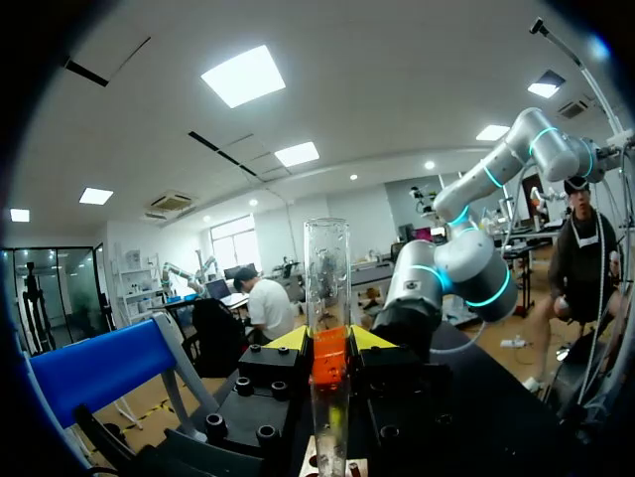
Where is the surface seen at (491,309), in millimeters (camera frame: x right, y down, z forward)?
(273, 101, 263)

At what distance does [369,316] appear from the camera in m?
2.247

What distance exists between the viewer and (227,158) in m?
2.537

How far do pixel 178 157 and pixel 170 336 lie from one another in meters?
2.803

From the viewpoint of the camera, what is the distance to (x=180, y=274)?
219.0 centimetres

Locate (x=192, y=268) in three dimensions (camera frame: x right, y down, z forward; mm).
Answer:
(-3629, 532, 4832)

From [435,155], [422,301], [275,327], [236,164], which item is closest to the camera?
[422,301]

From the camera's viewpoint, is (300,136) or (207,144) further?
(300,136)

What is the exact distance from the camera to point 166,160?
1955 mm

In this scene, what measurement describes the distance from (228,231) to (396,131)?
16.157 ft

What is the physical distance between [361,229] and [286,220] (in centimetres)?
194.5

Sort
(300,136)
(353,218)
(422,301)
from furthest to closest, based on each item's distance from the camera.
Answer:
(353,218) > (300,136) > (422,301)

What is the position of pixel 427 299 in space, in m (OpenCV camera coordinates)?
(0.141, 0.072, 0.271)

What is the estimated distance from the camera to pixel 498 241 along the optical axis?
1823 millimetres

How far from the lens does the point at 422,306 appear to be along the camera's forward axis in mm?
260

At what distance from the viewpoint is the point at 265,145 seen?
99.62 inches

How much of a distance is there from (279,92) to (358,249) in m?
4.119

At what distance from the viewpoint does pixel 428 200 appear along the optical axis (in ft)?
7.032

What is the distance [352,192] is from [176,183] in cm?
407.4

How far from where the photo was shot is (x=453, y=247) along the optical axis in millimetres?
307

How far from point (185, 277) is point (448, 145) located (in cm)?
502.1

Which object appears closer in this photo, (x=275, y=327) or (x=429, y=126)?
(x=275, y=327)
